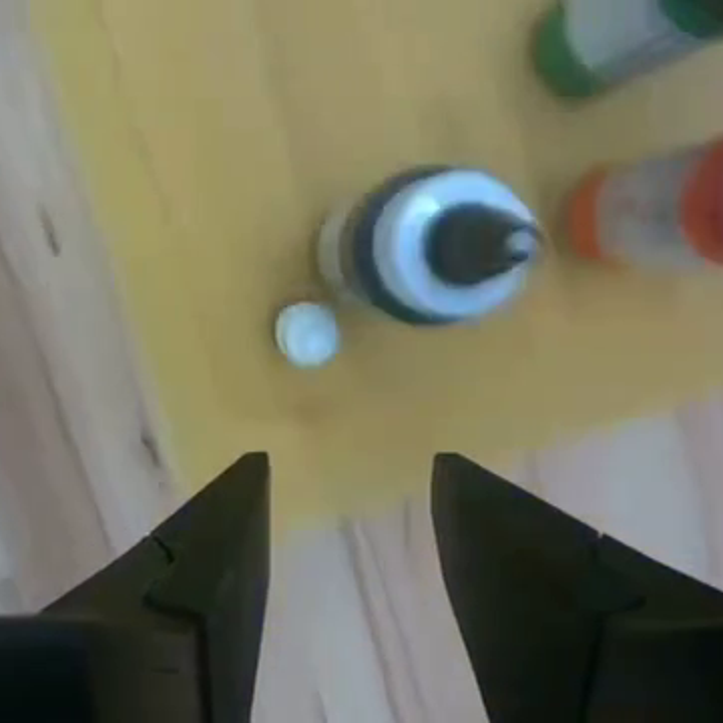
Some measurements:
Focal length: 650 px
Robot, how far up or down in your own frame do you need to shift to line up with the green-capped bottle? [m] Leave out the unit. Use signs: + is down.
-0.077
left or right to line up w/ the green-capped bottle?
right
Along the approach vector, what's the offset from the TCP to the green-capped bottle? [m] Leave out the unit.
0.104
